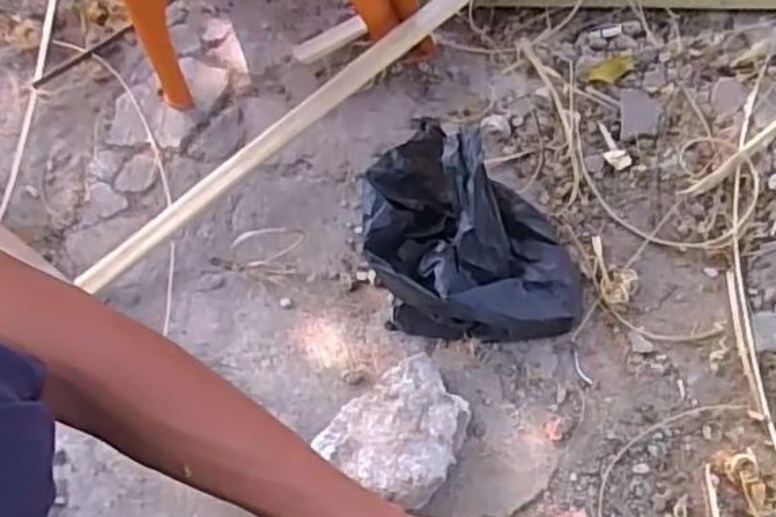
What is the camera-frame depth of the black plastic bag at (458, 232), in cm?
68.1
